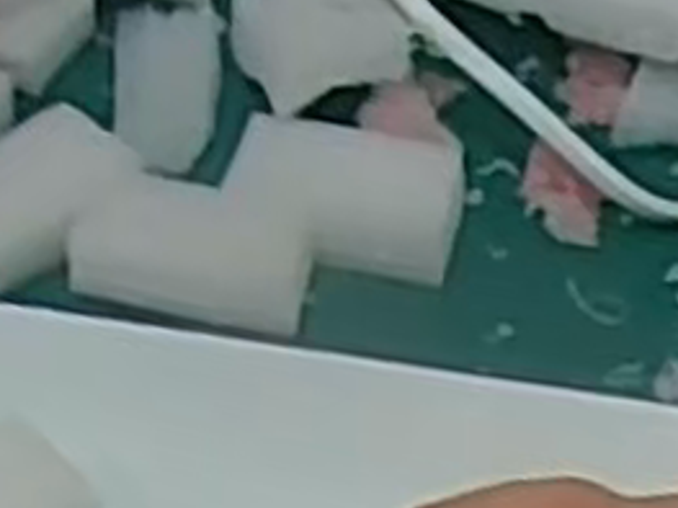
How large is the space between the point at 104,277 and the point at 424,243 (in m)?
0.064

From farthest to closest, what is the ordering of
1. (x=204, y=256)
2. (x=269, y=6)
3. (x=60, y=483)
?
(x=269, y=6), (x=204, y=256), (x=60, y=483)

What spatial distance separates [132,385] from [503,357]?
7.4cm

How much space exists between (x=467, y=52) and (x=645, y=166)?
1.76 inches

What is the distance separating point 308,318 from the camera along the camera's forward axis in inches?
15.93

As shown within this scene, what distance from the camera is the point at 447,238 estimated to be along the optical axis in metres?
0.417

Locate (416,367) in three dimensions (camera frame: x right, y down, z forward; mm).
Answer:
(15, 22, 395)

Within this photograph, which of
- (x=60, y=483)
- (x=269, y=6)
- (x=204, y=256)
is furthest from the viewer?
(x=269, y=6)

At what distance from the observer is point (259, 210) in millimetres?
417

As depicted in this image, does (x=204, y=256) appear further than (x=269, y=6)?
No

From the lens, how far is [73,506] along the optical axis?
1.192 ft

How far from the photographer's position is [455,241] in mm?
419

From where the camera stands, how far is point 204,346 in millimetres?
380

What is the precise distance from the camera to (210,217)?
41.5 centimetres

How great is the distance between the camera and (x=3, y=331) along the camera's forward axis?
1.222 ft

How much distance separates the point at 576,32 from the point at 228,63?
3.00 inches

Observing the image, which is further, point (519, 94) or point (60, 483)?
point (519, 94)

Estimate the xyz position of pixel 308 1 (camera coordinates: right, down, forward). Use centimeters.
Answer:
(-0.7, -5.5, 45.6)

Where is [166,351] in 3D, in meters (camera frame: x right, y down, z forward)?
(-0.031, 0.018, 0.377)

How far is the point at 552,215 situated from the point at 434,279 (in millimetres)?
28

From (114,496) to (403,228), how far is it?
8.7 cm

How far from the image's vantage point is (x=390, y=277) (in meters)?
0.414
